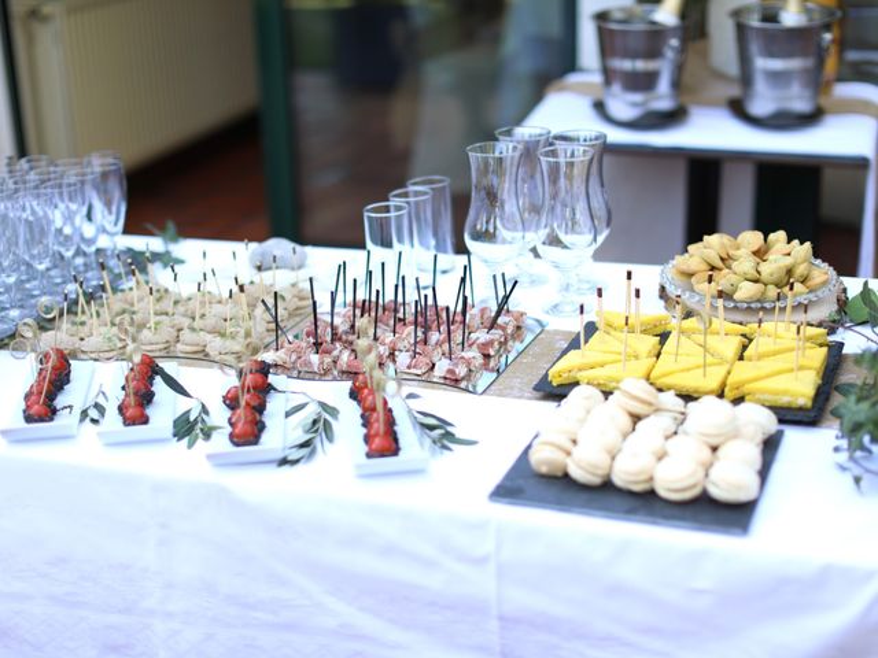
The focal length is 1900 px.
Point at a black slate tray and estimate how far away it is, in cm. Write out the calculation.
Position in the image: (779, 413)
Edge pixels: (546, 369), (832, 391)
Apparent span = √((832 − 546)² + (391 − 369)²) = 287 px
Actual span ≈ 28.6 cm
Depth = focal length × actual span ÷ apparent span = 1900 × 28.6 ÷ 287 = 189.3 cm
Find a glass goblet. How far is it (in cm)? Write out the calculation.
Position in the image: (567, 218)
Edge pixels: (565, 314), (567, 145)
Apparent span = √((567 − 565)² + (314 − 145)²) = 169 px
Actual span ≈ 19.0 cm
Depth = focal length × actual span ÷ apparent span = 1900 × 19.0 ÷ 169 = 213.6 cm
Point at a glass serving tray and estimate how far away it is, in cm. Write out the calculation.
Position in the image: (430, 377)
Edge pixels: (279, 372), (545, 325)
Apparent span = √((545 − 279)² + (372 − 325)²) = 270 px
Actual span ≈ 29.1 cm
Depth = focal length × actual span ÷ apparent span = 1900 × 29.1 ÷ 270 = 204.8 cm
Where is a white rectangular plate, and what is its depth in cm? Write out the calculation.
Position in the image: (269, 435)
Edge pixels: (207, 457), (286, 405)
Apparent span = √((286 − 207)² + (457 − 405)²) = 95 px
Actual span ≈ 9.3 cm
Depth = focal length × actual span ÷ apparent span = 1900 × 9.3 ÷ 95 = 186.0 cm
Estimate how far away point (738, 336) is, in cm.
199.9
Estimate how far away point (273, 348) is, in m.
2.12
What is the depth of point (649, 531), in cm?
171.3
